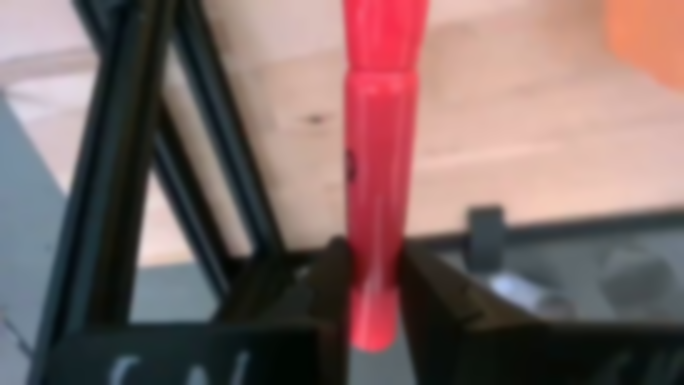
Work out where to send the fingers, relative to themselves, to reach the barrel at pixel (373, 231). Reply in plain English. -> Approximately 0.3 centimetres left, 1.7 centimetres up and 1.6 centimetres back.
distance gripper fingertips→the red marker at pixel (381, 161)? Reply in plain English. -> 4.0 centimetres.
